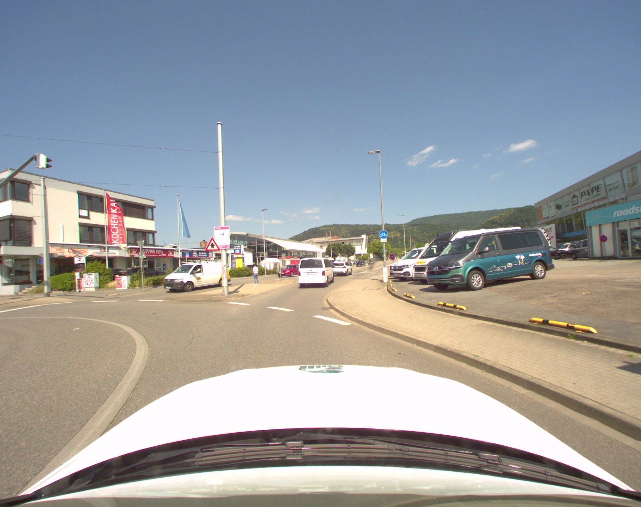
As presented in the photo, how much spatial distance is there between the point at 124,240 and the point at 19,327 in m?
18.3

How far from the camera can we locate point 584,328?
14.6ft

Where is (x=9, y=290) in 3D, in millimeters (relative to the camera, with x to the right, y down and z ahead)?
(-28944, 3449, 24895)

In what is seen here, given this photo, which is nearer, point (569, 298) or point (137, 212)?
point (569, 298)

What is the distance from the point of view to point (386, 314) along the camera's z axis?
7.48 meters

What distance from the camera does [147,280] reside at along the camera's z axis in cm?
2157

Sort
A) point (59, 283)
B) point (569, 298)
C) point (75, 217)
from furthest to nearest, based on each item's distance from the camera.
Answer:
point (75, 217)
point (59, 283)
point (569, 298)

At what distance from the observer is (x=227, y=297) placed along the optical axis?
13959 mm

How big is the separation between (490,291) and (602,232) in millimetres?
23494

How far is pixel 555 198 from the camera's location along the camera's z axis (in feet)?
156

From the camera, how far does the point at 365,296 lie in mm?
11458

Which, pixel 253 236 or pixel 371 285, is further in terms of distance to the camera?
pixel 253 236

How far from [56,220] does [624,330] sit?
39775 mm

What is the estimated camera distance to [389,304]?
904 centimetres

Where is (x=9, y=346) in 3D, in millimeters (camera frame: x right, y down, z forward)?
(-6401, 1892, 5467)

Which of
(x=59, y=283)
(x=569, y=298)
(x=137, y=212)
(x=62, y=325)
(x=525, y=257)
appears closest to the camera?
(x=569, y=298)

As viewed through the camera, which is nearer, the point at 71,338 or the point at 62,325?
the point at 71,338

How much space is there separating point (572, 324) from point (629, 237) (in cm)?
2553

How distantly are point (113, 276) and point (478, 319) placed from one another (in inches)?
1076

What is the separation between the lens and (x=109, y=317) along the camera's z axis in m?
9.41

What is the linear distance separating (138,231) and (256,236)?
34.0 m

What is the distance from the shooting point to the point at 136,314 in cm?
988

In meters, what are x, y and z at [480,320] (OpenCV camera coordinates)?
(3.53, 1.46, 6.04)
